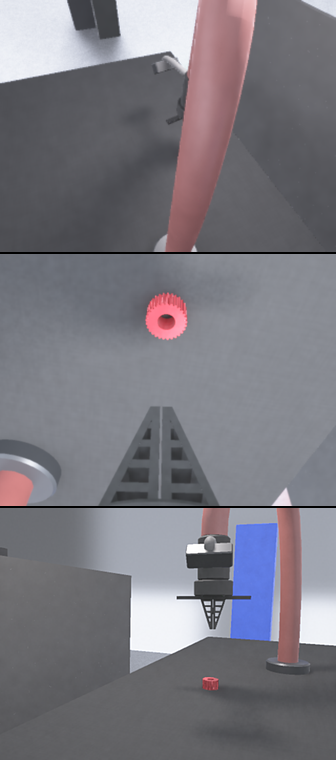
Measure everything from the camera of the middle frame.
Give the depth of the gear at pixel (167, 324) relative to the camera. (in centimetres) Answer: 21.2
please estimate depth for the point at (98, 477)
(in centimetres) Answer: 34.8
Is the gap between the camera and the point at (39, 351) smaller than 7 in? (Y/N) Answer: N
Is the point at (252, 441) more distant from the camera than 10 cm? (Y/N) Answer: Y
